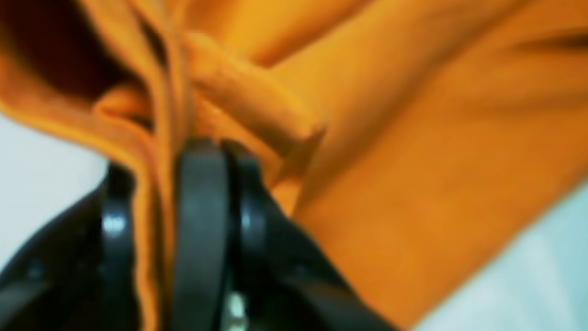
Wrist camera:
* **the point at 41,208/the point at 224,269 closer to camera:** The point at 224,269
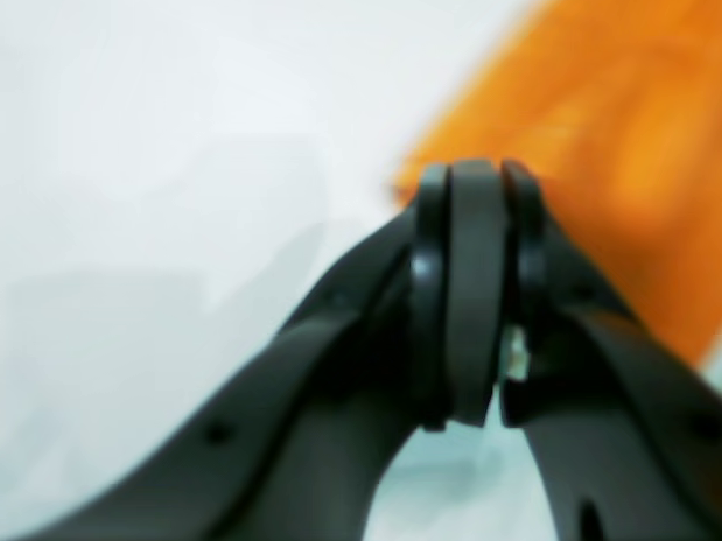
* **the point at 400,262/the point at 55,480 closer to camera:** The point at 400,262
